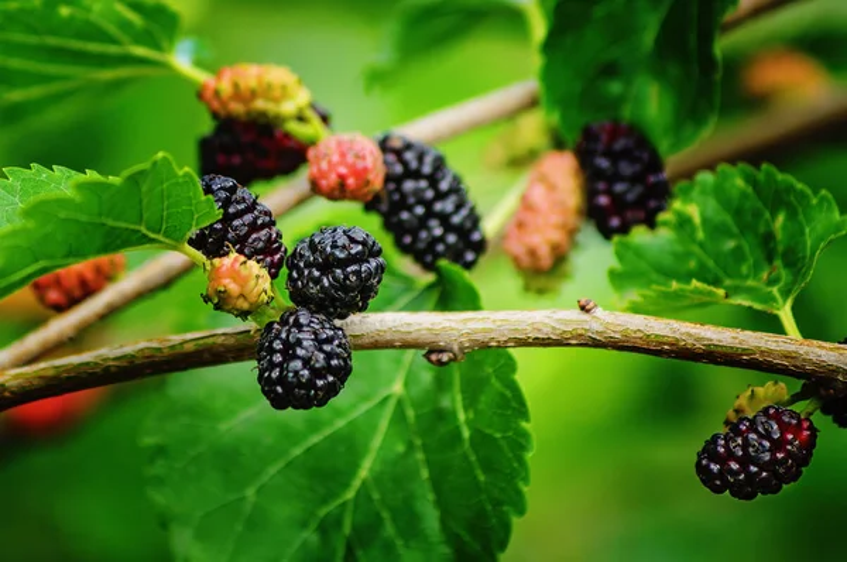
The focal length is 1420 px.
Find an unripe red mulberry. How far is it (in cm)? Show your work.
Position in the image: (547, 213)
Edges: (528, 271), (568, 153)
Size in pixels = sqrt((568 - 528)^2 + (271 - 153)^2) = 125 px
Real size ≈ 2.1 cm
Distance = focal length * real size / size in pixels = 1420 * 2.1 / 125 = 23.9 cm
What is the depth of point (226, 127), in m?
0.227
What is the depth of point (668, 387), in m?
0.309
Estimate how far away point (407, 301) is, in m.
0.227
